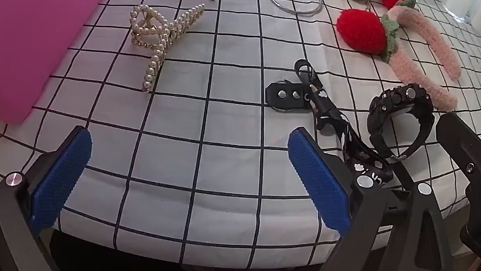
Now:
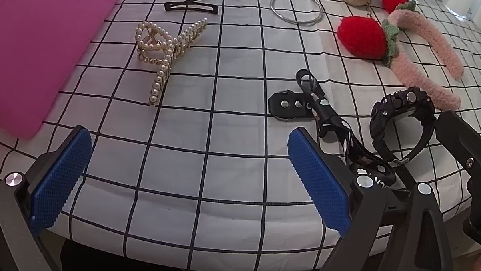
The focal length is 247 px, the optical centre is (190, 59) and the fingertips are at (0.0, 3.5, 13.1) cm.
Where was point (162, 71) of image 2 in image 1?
[157, 56]
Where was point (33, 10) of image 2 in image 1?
out of view
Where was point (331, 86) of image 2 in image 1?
[329, 78]
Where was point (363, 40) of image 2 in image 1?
[362, 34]
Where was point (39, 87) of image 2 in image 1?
[30, 72]
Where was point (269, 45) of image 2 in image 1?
[267, 34]
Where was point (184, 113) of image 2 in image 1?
[178, 100]
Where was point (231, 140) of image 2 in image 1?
[226, 129]
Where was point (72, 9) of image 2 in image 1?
out of view
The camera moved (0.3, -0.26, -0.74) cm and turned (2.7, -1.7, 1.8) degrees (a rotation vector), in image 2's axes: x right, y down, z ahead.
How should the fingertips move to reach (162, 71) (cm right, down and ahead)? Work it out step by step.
In image 1: (157, 56)
Lens distortion: small
Without the rotation = (157, 56) rotated by (-2.7, 1.7, -1.8) degrees = (165, 69)
Shift in x = 165 − 162 = 3 px, too small to triangulate
Depth by eye ≈ 21.5 cm
Right of the camera = (x − centre x) × depth / focal length = (162 − 190) × 21.5 / 247 = -2.4 cm
Down from the camera = (y − centre y) × depth / focal length = (71 − 59) × 21.5 / 247 = 1.0 cm
From the fingertips = (right, down, depth) − fingertips = (-2.4, 1.0, 21.5) − (0.0, 3.5, 13.1) = (-2.4, -2.5, 8.4) cm
Would the fingertips close on that exact spot? no
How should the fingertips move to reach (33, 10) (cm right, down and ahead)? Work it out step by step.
In image 1: out of view, so can't triangulate
Depth by eye ≈ 17.4 cm
Right of the camera ≈ -13.2 cm
Down from the camera ≈ -4.1 cm
From the fingertips = (right, down, depth) − fingertips = (-13.2, -4.1, 17.4) − (0.0, 3.5, 13.1) = (-13.2, -7.6, 4.3) cm
Would the fingertips close on that exact spot? no
